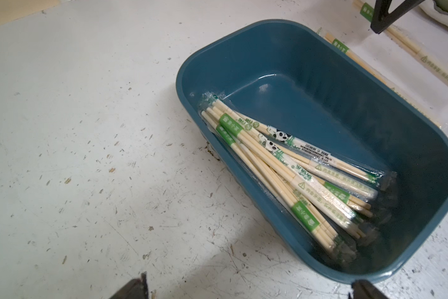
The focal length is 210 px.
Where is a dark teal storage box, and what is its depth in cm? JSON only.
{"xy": [289, 80], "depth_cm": 29.6}
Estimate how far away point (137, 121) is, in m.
0.261
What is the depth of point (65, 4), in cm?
36.9
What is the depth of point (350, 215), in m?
0.210
